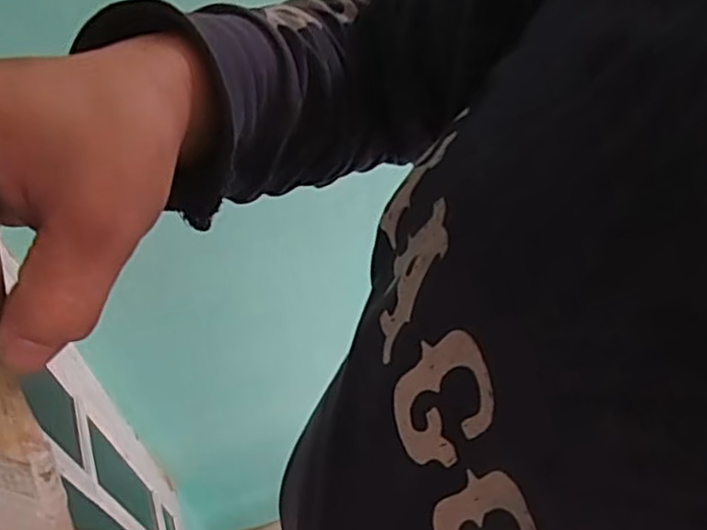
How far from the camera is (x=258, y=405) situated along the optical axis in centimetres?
126.5

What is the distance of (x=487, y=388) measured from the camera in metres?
0.22

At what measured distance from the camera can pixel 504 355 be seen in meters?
0.21

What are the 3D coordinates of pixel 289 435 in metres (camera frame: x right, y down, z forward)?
(-0.144, 0.381, 1.381)

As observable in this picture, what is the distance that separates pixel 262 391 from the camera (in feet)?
4.06

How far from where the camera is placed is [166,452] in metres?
1.29

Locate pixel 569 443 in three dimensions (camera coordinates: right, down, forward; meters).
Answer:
(0.060, 0.052, 0.185)

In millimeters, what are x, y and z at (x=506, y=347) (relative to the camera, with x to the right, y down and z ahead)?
(47, 28, 212)

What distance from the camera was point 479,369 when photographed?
222mm

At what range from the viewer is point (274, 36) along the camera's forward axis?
0.29 metres

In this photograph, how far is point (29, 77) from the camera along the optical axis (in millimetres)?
180

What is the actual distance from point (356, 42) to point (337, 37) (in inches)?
0.61

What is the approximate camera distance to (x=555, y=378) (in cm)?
19.4

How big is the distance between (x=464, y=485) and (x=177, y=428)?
3.655 feet

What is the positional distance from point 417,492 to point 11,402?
0.15 metres

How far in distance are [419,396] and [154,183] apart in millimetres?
125
